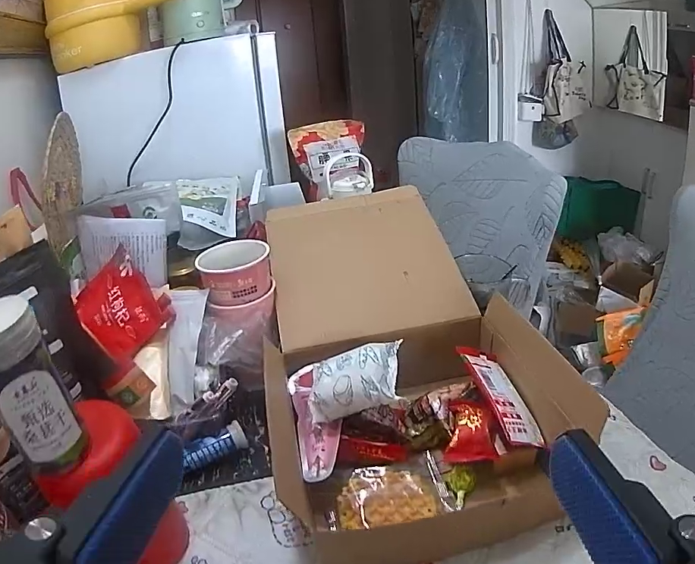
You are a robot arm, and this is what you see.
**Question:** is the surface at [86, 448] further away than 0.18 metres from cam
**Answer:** Yes.

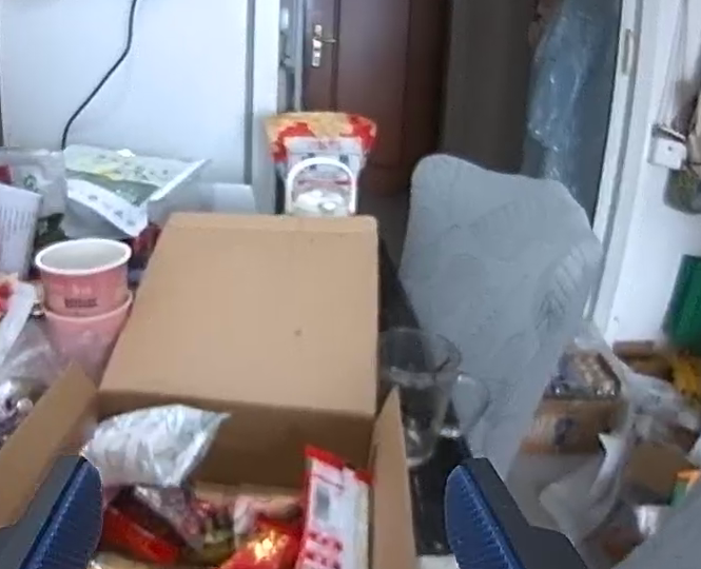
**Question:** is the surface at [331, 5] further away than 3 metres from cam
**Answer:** Yes.

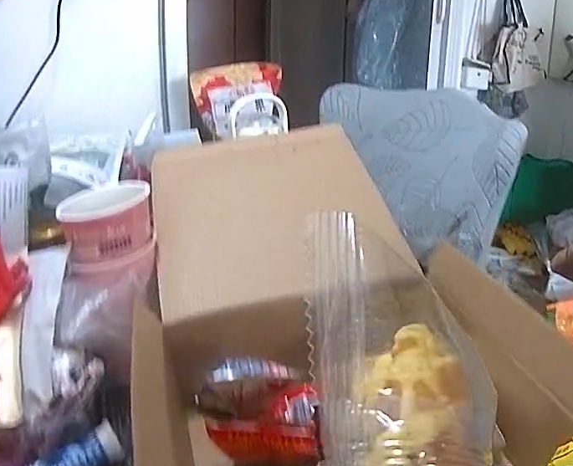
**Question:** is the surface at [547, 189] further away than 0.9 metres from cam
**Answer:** Yes.

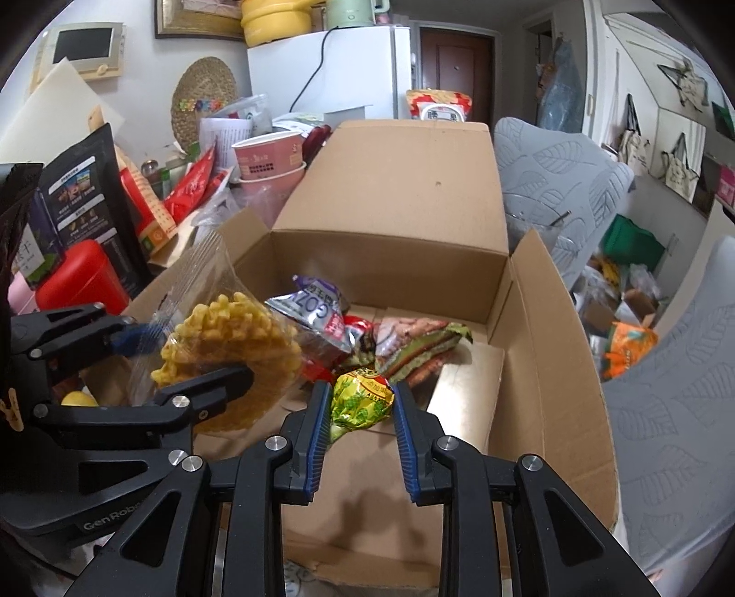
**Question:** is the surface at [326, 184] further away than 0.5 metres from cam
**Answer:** No.

